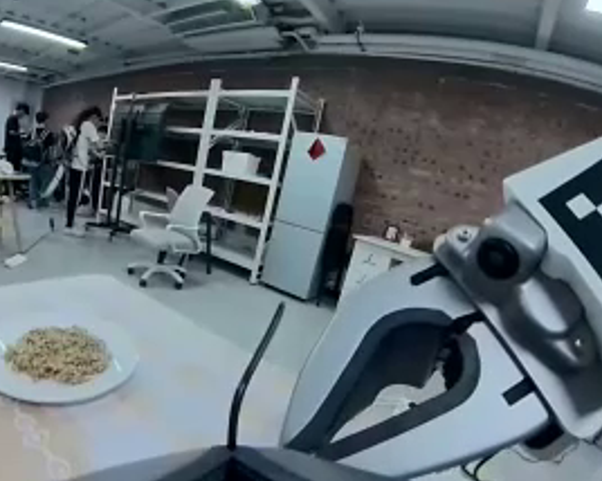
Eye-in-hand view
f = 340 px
Prompt: How far apart, point to point, are the point at (205, 216) and the point at (140, 282)? In feet, please. Answer in JSON.
Response: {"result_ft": 3.9}

Prompt: How far does the camera sit from the point at (236, 470)? In feet, please. Answer in JSON.
Response: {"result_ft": 0.3}

Prompt: how far away is the point at (140, 282) from the camera in this shot
In feet, please. Answer in JSON.
Response: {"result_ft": 8.4}

Prompt: Depth reading at the point at (183, 306)? In feet, please. Answer in JSON.
Response: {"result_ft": 7.8}

Prompt: The point at (106, 216) and the point at (205, 216): which one is nearer to the camera? Answer in JSON.
Response: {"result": "point at (205, 216)"}

Prompt: how far away is the point at (144, 102) from the point at (21, 100)
In feet, please. Answer in JSON.
Response: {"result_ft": 9.5}

Prompt: Tell me the distance between the camera and the point at (144, 102). In feet, please. Answer in JSON.
Response: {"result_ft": 13.4}

